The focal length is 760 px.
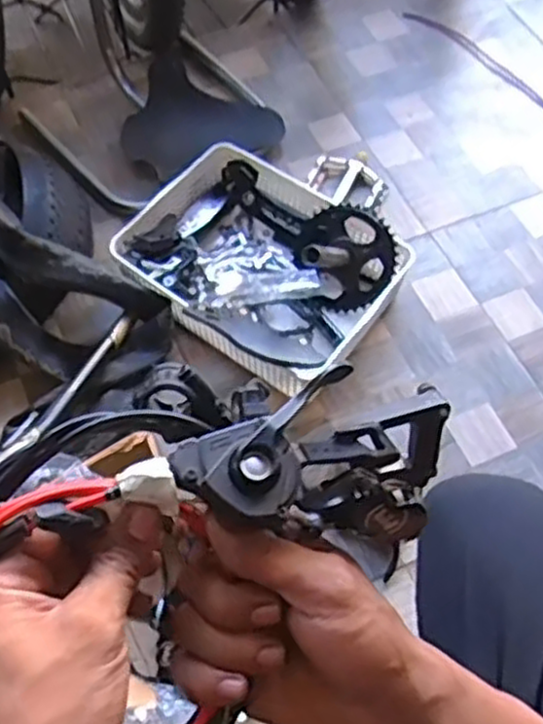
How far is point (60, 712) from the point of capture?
0.282 m

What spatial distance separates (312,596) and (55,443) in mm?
134

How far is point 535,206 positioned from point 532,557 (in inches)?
27.45

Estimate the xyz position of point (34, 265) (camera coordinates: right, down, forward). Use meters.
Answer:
(-0.288, -0.118, 0.910)

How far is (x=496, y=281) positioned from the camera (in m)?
1.061

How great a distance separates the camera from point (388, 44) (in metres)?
1.282

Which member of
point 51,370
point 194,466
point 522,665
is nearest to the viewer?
point 194,466

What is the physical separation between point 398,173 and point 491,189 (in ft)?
0.463

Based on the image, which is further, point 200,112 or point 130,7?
point 130,7

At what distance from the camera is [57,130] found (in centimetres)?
117.5

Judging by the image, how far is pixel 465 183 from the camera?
3.773ft

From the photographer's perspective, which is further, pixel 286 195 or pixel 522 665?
pixel 286 195

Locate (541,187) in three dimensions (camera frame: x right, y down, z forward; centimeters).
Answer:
(40.8, -26.5, 115.4)

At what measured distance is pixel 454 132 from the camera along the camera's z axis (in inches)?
46.77

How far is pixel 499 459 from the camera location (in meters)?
0.936

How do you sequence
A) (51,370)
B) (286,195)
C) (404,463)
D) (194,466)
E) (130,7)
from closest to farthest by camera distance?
1. (194,466)
2. (404,463)
3. (51,370)
4. (286,195)
5. (130,7)

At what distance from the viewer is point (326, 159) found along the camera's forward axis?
3.724 feet

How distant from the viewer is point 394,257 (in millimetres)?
982

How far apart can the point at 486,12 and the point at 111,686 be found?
136.5cm

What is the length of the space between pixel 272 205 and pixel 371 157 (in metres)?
0.204

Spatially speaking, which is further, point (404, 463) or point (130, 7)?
point (130, 7)

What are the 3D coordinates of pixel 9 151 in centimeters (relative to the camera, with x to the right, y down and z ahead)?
(-34.5, -27.7, 97.6)

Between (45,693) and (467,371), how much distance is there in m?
0.785
